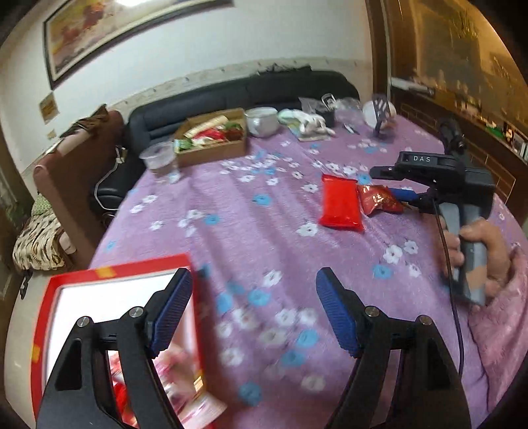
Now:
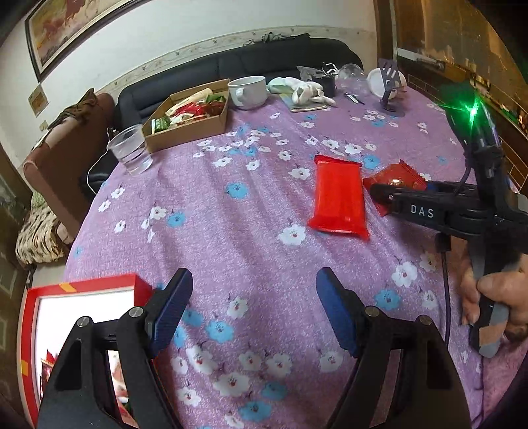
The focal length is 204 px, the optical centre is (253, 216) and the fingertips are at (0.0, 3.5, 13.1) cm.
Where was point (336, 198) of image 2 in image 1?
[338, 203]
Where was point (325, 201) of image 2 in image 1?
[330, 205]
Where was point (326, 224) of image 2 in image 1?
[332, 221]
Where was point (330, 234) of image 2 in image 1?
[335, 228]
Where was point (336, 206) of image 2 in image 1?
[339, 209]
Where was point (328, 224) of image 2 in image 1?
[334, 221]
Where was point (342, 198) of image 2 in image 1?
[343, 203]
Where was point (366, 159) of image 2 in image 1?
[360, 177]
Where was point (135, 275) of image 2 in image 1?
[184, 258]
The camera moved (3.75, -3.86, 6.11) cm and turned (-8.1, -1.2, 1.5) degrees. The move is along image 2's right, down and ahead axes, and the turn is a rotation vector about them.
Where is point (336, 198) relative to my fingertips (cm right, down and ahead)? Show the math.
Same point in image 1: (338, 203)
Lens distortion: small
Corrected for the turn = (338, 203) rotated by (8.1, 1.2, -1.5) degrees = (344, 171)
Shift in y = 171 − 198 = -27 px
Pixels from centre = 171 − 216 = -45 px
Depth = (focal length × move down − pixels from centre × move ahead) / shift = (204 × (-3.86) − (-45) × 6.11) / (-27) = (-787.44 − (-274.95)) / (-27) = -512.49 / (-27) = 19.0 cm
Right of the camera ≈ 8.2 cm
Down from the camera ≈ -1.8 cm
From the fingertips = (right, down, depth) − fingertips = (8.2, -1.8, 19.0) − (0.0, 3.5, 13.1) = (8.2, -5.3, 5.9) cm
Between the fingers? no
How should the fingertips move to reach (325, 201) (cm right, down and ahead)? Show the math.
Same point in image 1: (330, 205)
Lens distortion: small
Corrected for the turn = (330, 205) rotated by (8.1, 1.2, -1.5) degrees = (336, 173)
Shift in y = 173 − 201 = -28 px
Pixels from centre = 173 − 216 = -43 px
Depth = (focal length × move down − pixels from centre × move ahead) / shift = (204 × (-3.86) − (-43) × 6.11) / (-28) = (-787.44 − (-262.73)) / (-28) = -524.71 / (-28) = 18.7 cm
Right of the camera ≈ 6.9 cm
Down from the camera ≈ -1.5 cm
From the fingertips = (right, down, depth) − fingertips = (6.9, -1.5, 18.7) − (0.0, 3.5, 13.1) = (6.9, -5.0, 5.6) cm
Between the fingers? no
